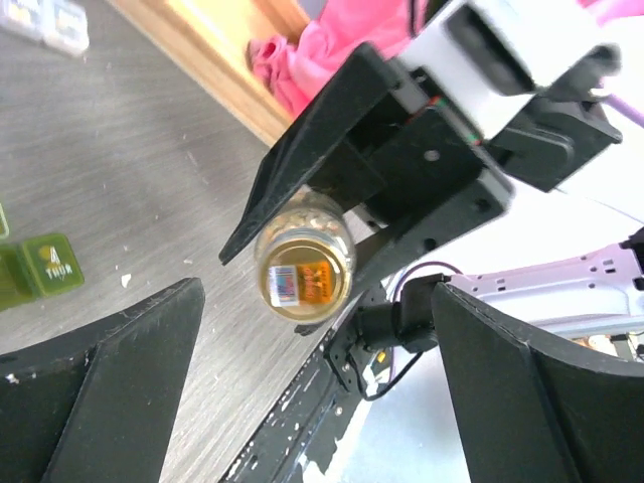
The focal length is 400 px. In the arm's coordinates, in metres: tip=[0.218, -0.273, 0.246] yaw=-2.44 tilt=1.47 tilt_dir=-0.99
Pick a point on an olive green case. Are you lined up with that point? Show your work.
Olive green case: pixel (38, 268)
Going straight down, the gripper lands at: (278, 300)
Gap right in the image ≈ -0.046 m
Gap up in the image ≈ 0.054 m
Image right, in the arm's axes = (cos(yaw), sin(yaw)) = (cos(-2.44), sin(-2.44)) = (-0.764, -0.645)
Image up, in the arm's axes = (-sin(yaw), cos(yaw)) = (0.645, -0.764)
Move = gap right × image right + gap up × image up = -0.046 × (-0.764, -0.645) + 0.054 × (0.645, -0.764) = (0.070, -0.012) m
New position = tip + move = (0.218, -0.273) + (0.070, -0.012) = (0.288, -0.285) m
Distance to move = √(0.070² + (-0.012)²) = 0.071 m
Lined up (within 0.02 m)? 0.071 ≥ 0.02, so no
